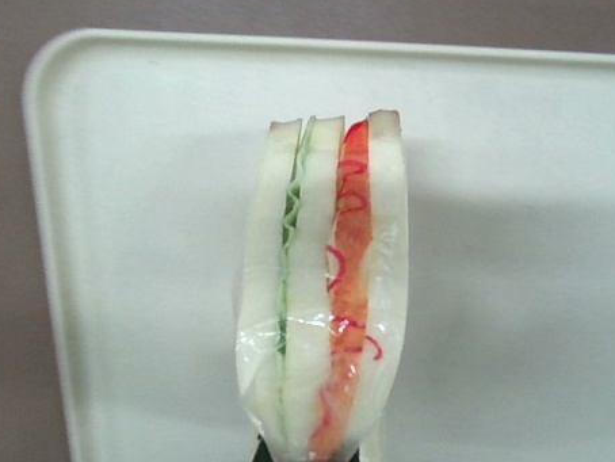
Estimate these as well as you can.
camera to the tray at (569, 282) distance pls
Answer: 0.246 metres
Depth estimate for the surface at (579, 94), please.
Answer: 0.228 metres
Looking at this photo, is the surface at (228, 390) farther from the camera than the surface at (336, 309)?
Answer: Yep
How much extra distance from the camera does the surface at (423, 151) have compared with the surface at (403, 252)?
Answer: 0.103 metres
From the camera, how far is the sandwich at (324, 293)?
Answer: 0.132 metres
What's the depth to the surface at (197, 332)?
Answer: 0.271 metres
